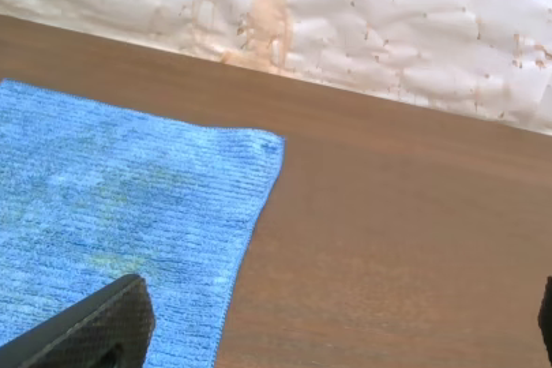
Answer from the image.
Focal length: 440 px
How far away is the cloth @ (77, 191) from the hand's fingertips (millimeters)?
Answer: 319
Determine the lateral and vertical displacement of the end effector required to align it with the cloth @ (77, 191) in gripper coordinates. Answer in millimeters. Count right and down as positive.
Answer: [-216, 116]
